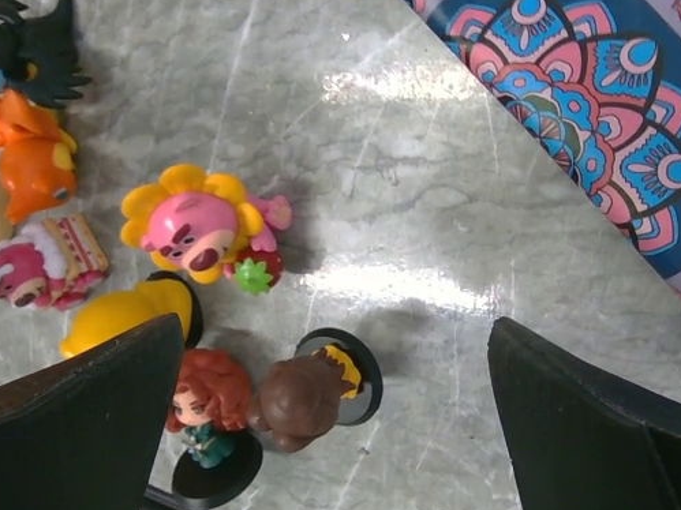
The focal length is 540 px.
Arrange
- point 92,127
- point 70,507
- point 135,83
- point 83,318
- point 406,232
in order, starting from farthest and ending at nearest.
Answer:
point 92,127
point 135,83
point 83,318
point 406,232
point 70,507

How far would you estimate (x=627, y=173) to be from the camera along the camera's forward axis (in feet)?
0.53

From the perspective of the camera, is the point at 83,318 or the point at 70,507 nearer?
the point at 70,507

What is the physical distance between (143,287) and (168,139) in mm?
75

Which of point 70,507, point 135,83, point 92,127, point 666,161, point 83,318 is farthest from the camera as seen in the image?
point 92,127

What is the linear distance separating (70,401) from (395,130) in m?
0.16

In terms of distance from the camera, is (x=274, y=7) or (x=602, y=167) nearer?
(x=602, y=167)

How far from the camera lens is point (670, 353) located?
0.18m

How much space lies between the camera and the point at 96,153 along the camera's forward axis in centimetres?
30.2

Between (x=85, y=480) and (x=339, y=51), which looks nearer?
(x=85, y=480)

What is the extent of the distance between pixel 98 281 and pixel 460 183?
0.721ft

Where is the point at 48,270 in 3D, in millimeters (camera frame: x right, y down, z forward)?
(-156, 8, 288)

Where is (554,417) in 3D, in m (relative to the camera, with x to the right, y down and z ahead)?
(0.040, 0.030, 0.098)

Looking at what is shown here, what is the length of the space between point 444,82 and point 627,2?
0.206 ft

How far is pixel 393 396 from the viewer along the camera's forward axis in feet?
0.77

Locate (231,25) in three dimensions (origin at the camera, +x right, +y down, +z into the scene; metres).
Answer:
(-0.049, -0.103, 0.241)

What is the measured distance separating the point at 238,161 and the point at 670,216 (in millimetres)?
178

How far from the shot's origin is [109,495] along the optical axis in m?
0.11

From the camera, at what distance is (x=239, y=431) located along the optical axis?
27.1 cm

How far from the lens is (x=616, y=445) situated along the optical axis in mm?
75

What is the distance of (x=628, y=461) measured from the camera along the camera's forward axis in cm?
7.1

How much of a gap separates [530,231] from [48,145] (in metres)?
0.25

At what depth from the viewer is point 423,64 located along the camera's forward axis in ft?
0.66
